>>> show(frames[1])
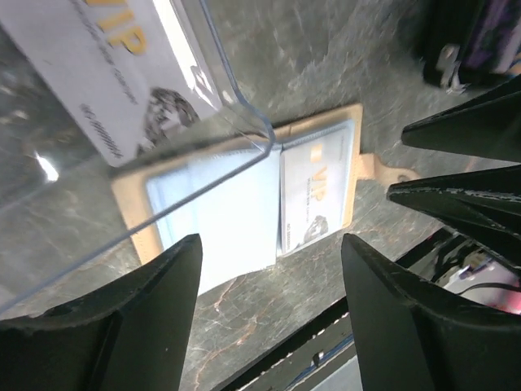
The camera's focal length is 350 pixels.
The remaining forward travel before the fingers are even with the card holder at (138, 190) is 3.8cm.
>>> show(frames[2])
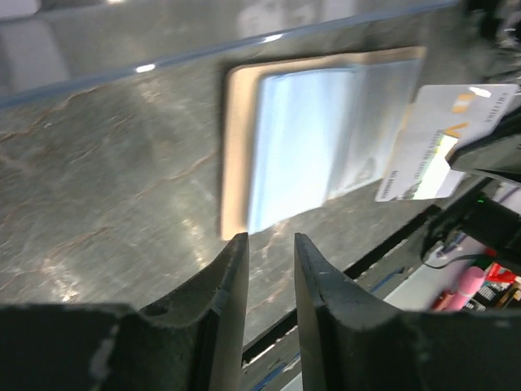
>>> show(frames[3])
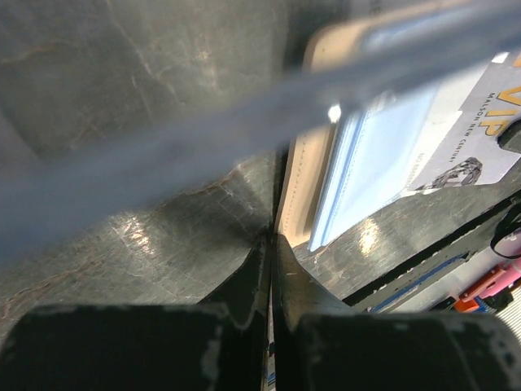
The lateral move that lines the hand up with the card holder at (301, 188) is 1.1cm right.
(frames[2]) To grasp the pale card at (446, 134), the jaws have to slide right.
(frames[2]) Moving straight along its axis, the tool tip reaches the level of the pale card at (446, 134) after 7.7cm.
